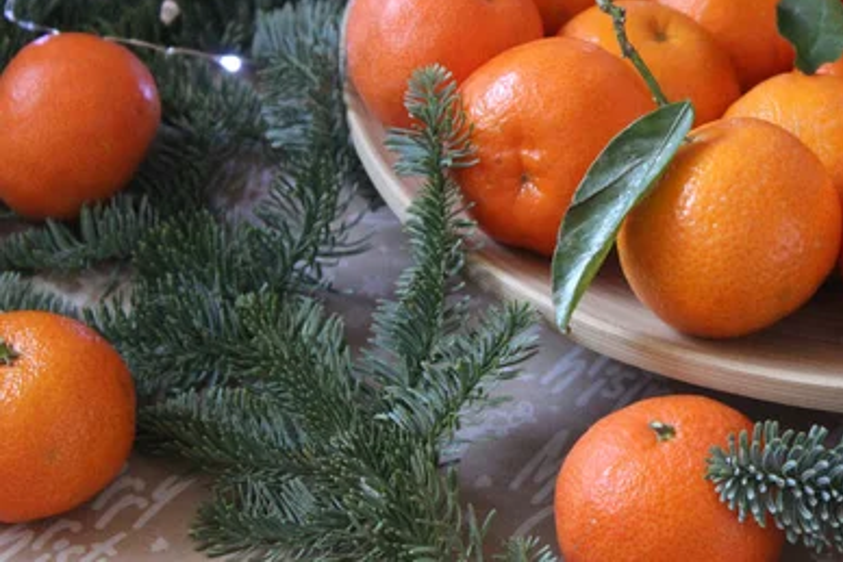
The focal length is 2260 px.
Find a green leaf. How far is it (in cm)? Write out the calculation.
Location: (611, 200)
Endpoints: (557, 326), (676, 103)
Span in pixels = √((676 − 557)² + (326 − 103)²) = 253 px
Real span ≈ 6.7 cm
Distance = focal length × real span / span in pixels = 2260 × 6.7 / 253 = 59.8 cm
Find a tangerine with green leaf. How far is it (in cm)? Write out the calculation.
Location: (733, 231)
Endpoints: (652, 311), (811, 152)
Span in pixels = √((811 − 652)² + (311 − 152)²) = 225 px
Real span ≈ 5.9 cm
Distance = focal length × real span / span in pixels = 2260 × 5.9 / 225 = 59.3 cm
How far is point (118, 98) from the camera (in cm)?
72.2
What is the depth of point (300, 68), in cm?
72.2
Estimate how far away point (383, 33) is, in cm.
67.4
